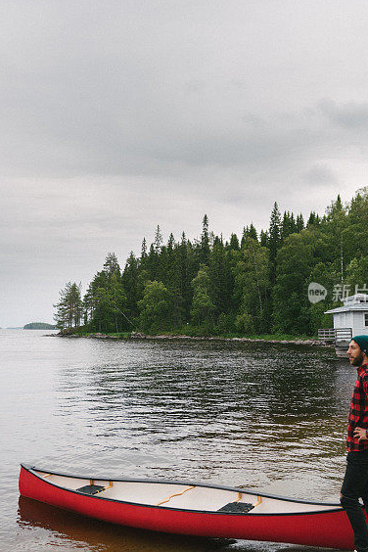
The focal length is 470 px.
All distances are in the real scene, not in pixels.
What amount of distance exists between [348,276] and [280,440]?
6075cm

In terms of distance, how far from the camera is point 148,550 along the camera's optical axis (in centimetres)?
742

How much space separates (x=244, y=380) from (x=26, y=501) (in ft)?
73.6

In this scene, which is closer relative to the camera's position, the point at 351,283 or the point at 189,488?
the point at 189,488

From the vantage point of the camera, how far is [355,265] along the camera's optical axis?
69.3m

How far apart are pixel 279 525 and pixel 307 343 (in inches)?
2719

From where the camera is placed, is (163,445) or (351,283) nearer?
(163,445)

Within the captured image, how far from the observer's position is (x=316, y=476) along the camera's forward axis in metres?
10.8

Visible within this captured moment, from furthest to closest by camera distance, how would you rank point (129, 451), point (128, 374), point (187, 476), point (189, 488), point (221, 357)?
point (221, 357), point (128, 374), point (129, 451), point (187, 476), point (189, 488)

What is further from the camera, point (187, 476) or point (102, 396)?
point (102, 396)

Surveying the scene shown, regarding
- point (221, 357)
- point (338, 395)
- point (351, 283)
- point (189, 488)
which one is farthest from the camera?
point (351, 283)

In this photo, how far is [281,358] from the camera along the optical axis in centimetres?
4727

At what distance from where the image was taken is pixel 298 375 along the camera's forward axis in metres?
32.8

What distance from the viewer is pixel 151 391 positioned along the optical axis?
1105 inches

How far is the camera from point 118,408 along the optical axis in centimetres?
2241

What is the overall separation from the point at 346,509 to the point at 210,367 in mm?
35759

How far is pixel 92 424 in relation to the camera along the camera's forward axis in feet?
62.1

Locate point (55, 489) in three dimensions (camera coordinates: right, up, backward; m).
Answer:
(-2.48, -4.15, -8.98)

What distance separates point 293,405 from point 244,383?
28.8ft

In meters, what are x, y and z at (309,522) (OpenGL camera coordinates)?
(1.69, -3.31, -6.09)

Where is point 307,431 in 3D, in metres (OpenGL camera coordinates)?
(4.27, -5.36, -15.75)

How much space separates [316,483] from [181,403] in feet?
43.8

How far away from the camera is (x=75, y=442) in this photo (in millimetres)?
15787
